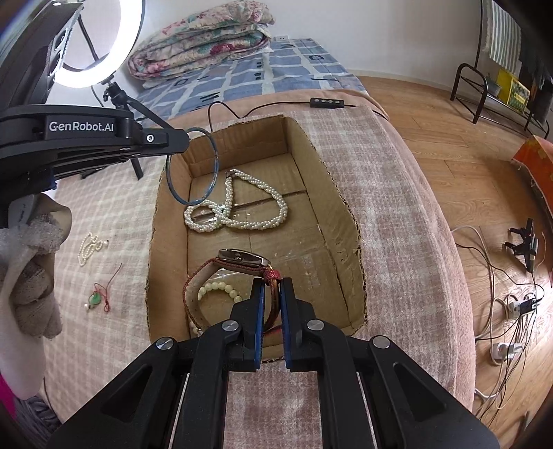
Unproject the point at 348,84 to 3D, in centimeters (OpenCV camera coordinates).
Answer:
(20.1, -38.4, 44.2)

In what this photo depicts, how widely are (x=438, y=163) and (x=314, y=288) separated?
2.867 ft

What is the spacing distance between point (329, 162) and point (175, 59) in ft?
3.28

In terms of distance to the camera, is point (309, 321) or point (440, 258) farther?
point (440, 258)

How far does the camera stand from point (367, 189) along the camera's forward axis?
0.24m

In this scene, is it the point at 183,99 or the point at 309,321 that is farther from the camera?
the point at 183,99

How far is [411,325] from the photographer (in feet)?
0.51

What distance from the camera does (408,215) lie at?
0.698ft

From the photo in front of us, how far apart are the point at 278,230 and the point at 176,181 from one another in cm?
14.7

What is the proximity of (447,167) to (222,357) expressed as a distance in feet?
3.29

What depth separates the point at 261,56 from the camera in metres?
0.71

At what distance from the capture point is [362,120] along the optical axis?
1.031 feet

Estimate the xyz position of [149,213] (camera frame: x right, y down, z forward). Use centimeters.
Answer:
(-18.6, -2.4, 28.4)

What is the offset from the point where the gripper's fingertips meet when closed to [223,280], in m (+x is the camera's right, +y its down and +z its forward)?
(-0.050, 0.015, 0.078)

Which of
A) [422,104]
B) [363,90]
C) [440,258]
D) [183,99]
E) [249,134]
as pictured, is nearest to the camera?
[440,258]

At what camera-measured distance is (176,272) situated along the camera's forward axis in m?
0.20

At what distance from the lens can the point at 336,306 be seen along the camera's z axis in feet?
0.58

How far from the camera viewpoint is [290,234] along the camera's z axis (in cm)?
22.4

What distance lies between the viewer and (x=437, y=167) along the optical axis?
650 mm

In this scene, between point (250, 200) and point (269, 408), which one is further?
point (250, 200)

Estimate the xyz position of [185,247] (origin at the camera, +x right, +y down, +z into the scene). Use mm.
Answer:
(-101, 21, 233)

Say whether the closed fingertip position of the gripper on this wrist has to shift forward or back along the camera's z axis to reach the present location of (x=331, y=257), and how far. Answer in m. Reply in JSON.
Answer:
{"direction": "forward", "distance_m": 0.071}

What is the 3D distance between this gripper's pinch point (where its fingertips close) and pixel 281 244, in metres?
0.09

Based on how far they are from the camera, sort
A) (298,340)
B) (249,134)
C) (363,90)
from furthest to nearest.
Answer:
(363,90) > (249,134) > (298,340)

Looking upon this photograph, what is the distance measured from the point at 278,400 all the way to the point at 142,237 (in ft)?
0.87

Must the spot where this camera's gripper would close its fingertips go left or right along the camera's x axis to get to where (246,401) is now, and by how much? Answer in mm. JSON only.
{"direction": "left", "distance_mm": 25}

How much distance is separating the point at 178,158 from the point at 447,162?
991 mm
